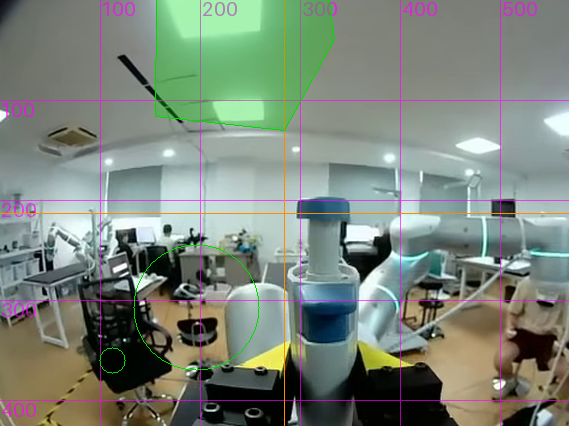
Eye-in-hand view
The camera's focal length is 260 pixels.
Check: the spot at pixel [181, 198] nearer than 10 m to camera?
yes
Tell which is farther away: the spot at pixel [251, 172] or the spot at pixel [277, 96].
the spot at pixel [251, 172]
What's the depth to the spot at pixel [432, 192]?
5.50 m
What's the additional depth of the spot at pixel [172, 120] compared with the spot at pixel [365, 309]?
2.66 m
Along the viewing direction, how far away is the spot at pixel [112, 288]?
1.33 m
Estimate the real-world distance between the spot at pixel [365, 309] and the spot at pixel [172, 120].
3.49 m
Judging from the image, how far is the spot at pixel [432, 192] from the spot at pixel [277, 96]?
4.71 m
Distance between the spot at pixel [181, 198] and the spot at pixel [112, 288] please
4.14 m
